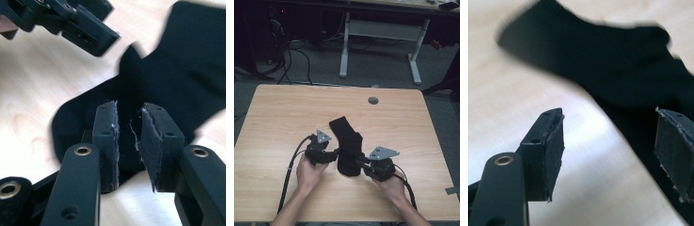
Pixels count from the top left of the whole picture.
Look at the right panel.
Operator: Is the spot at x=476, y=58 in excess of 300 mm from the lens? Write 1 for yes and 0 for no.
Robot: 0
Operator: Is the sock @ x=673, y=89 in excess of 300 mm from the lens? Write 1 for yes and 0 for no.
Robot: 0
Operator: Is the spot at x=481, y=114 in excess of 300 mm from the lens? Write 1 for yes and 0 for no.
Robot: 0
Operator: Is the spot at x=478, y=42 in excess of 100 mm from the lens? Write 1 for yes and 0 for no.
Robot: 1
Operator: Is the spot at x=610, y=188 in excess of 90 mm from the lens? Write 1 for yes and 0 for no.
Robot: 1
Operator: Is the spot at x=600, y=64 in excess of 75 mm from the lens? Write 1 for yes and 0 for no.
Robot: 1
Operator: How far does the spot at x=476, y=39 lie from the point of view of this shot in mm? Roughly is fine. Tell me briefly.
Robot: Estimated at 196 mm.
